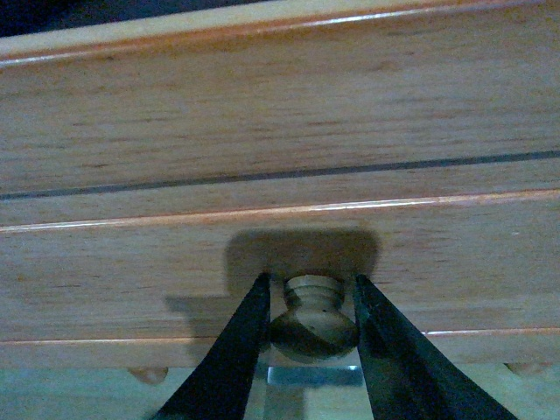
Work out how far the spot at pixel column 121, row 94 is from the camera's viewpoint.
Approximately 6.0 centimeters.

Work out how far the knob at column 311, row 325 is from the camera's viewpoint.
Approximately 8.7 centimeters.

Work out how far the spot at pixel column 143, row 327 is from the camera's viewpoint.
Approximately 13.4 centimeters.

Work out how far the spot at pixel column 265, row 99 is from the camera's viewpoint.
Approximately 6.1 centimeters.

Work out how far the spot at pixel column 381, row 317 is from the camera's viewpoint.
Approximately 7.8 centimeters.

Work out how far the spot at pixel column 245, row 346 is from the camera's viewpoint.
Approximately 7.0 centimeters.

